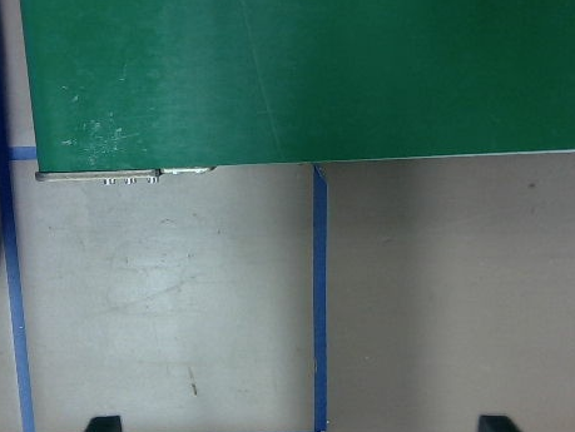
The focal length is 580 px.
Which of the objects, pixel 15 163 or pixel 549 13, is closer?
pixel 549 13

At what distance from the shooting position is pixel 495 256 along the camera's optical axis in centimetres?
45.7

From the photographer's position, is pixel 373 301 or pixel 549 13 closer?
pixel 549 13

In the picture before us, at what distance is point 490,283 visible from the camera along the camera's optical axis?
461 millimetres

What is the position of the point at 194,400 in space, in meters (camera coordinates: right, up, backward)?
(-0.075, -0.150, -0.469)

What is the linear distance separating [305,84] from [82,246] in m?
0.216

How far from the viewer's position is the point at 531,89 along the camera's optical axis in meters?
0.365

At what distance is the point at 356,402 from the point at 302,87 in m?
0.263

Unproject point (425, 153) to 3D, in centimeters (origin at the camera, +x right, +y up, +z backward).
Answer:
(8.6, 3.9, -36.8)

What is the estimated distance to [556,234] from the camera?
1.496ft

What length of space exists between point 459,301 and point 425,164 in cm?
11.2

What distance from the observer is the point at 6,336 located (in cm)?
45.3

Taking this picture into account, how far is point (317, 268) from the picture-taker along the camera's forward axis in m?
0.453

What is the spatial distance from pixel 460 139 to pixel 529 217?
0.408 feet

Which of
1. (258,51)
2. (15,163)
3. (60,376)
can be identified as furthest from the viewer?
(60,376)

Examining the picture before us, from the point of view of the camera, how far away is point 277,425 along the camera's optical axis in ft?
1.561

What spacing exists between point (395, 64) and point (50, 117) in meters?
0.215

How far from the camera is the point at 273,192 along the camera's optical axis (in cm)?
44.1

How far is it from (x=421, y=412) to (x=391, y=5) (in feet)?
1.039

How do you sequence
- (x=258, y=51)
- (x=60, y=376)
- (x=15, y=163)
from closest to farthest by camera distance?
(x=258, y=51), (x=15, y=163), (x=60, y=376)

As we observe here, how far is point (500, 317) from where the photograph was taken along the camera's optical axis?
18.37 inches

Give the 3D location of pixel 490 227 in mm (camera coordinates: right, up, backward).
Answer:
(155, -9, -453)

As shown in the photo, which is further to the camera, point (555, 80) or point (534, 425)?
point (534, 425)
